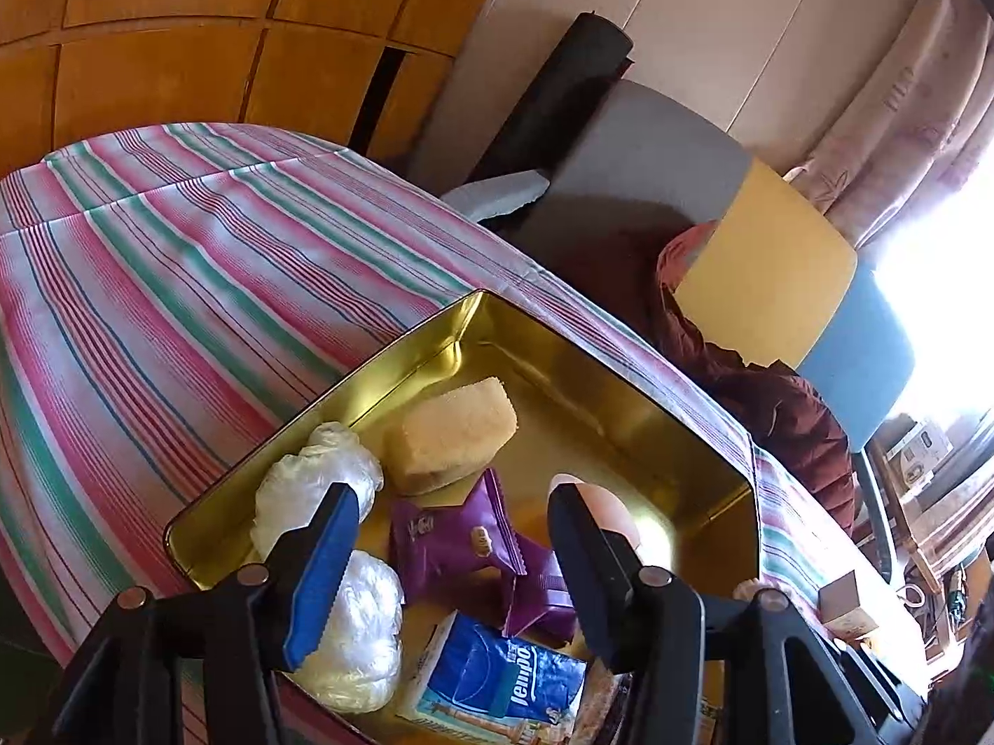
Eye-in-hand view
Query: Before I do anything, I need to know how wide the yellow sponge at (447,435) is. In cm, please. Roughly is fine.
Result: 4 centimetres.
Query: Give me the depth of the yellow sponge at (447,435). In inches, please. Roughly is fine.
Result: 8 inches.
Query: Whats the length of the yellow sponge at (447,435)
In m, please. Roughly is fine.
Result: 0.07 metres.
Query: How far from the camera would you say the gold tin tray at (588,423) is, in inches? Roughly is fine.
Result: 13 inches.
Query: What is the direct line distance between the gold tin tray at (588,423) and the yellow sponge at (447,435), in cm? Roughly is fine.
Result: 17 centimetres.
